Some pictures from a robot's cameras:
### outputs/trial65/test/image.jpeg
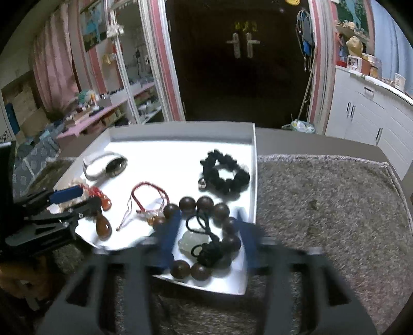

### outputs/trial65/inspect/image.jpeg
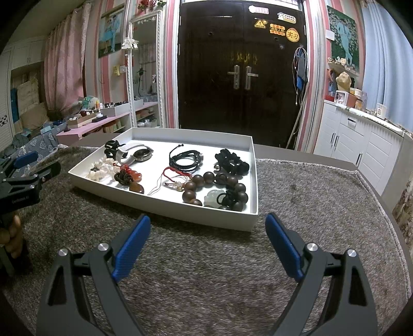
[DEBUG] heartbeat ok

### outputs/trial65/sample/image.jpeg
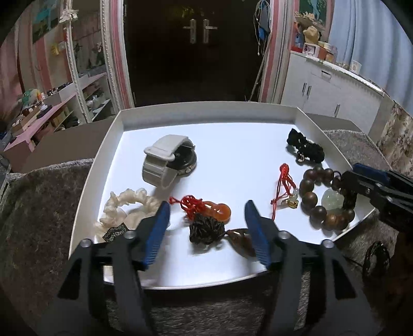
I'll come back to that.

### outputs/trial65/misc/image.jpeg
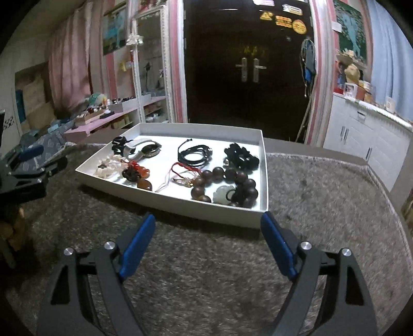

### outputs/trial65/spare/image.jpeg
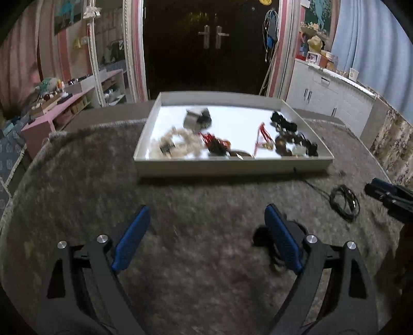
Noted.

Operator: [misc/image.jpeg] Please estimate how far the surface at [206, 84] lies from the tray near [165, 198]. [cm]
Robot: 173.4
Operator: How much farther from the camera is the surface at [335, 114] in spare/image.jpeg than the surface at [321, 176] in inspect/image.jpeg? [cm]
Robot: 57.9
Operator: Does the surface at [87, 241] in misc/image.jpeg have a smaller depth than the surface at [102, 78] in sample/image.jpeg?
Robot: yes
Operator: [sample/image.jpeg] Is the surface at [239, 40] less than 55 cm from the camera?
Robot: no
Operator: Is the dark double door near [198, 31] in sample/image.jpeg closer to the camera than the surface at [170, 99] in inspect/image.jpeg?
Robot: yes
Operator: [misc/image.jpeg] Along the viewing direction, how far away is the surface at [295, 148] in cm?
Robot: 36.4
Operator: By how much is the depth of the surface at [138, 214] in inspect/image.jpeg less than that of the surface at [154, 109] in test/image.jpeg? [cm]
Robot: 183.8
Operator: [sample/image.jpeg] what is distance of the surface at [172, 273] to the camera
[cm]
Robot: 10.6
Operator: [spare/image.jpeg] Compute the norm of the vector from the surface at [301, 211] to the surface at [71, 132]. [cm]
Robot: 48.2
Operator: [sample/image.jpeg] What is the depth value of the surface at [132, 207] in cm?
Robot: 14.1
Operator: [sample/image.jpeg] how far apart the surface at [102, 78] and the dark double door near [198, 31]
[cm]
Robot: 132.4
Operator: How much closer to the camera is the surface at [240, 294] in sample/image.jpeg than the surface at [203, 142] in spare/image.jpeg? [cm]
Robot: 16.2
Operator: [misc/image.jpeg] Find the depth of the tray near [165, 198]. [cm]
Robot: 18.2
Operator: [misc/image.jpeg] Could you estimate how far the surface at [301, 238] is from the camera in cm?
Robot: 15.6
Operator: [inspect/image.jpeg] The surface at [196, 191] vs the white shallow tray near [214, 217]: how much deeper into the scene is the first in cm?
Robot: 6.5
